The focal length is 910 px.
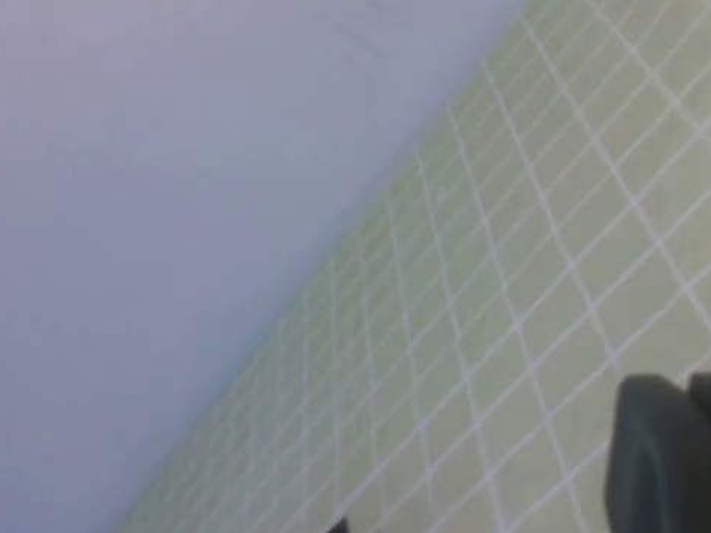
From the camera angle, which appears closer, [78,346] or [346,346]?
[346,346]

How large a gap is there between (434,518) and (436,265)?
8.18 inches

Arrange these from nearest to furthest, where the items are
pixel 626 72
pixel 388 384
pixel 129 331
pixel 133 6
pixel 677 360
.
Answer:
1. pixel 677 360
2. pixel 626 72
3. pixel 388 384
4. pixel 133 6
5. pixel 129 331

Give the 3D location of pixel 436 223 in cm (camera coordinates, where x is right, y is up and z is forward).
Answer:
(6.1, 3.2, 68.8)

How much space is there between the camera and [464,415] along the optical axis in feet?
1.725

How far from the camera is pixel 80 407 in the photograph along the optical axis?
0.947 metres

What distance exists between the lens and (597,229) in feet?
1.638

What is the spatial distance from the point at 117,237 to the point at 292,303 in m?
0.177

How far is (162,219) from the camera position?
2.668 ft

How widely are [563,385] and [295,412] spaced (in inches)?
13.14

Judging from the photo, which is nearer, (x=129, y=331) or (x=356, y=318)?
(x=356, y=318)

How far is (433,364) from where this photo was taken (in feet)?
1.925

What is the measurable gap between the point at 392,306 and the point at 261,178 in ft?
0.622

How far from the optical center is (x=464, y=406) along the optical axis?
1.739ft

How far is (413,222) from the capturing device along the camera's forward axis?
2.382ft

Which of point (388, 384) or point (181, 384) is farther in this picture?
point (181, 384)

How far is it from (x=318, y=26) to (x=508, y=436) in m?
0.381

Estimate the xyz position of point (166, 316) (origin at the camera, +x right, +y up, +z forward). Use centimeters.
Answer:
(-18.4, -4.9, 88.1)

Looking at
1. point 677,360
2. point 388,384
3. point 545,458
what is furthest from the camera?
point 388,384

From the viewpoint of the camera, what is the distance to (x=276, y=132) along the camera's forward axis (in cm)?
76.8

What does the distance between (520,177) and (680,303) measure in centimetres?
21.4

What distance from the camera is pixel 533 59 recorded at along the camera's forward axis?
681mm

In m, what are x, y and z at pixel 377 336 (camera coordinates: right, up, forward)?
(0.017, -0.052, 0.681)
